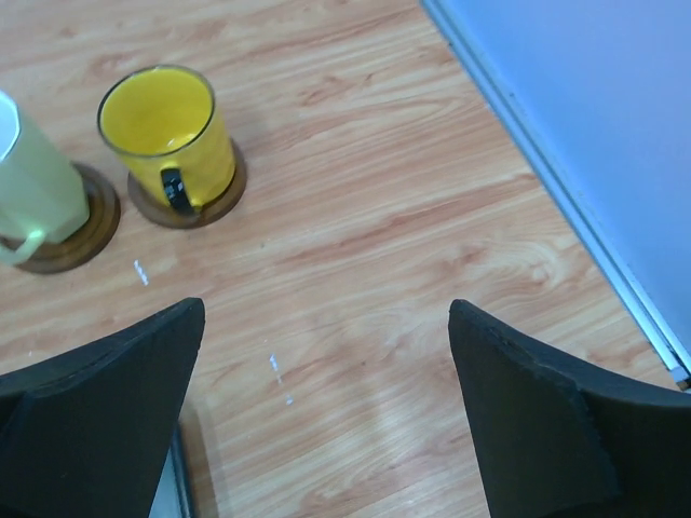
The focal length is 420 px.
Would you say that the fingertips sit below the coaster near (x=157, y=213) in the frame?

yes

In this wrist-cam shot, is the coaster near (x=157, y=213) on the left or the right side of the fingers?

left

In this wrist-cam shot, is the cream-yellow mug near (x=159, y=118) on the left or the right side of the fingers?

left

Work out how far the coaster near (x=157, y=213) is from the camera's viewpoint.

375mm

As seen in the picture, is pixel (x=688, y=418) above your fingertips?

no

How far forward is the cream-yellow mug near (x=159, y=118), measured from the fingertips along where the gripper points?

243mm

